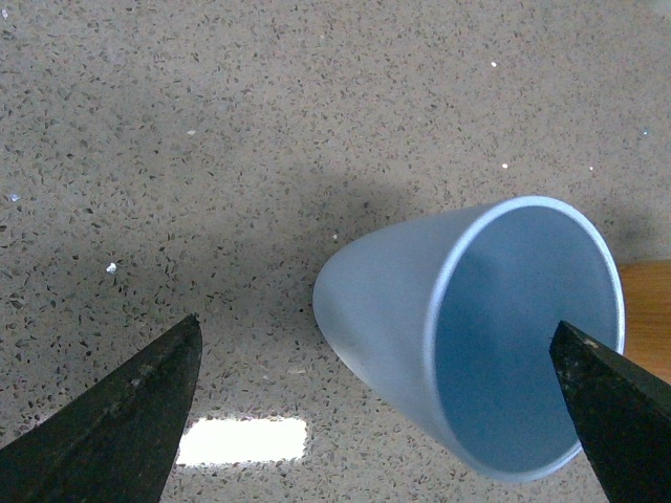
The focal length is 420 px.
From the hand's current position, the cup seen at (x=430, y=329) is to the right.
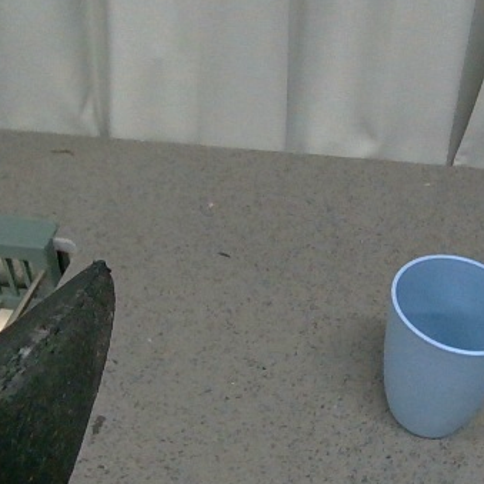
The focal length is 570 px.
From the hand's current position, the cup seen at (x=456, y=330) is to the right.
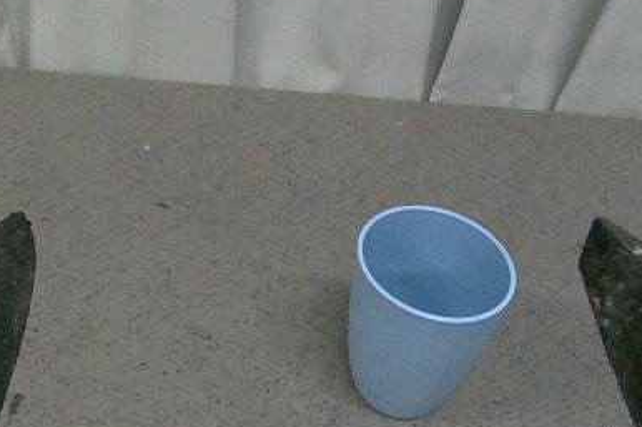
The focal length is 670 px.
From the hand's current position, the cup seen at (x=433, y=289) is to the right.
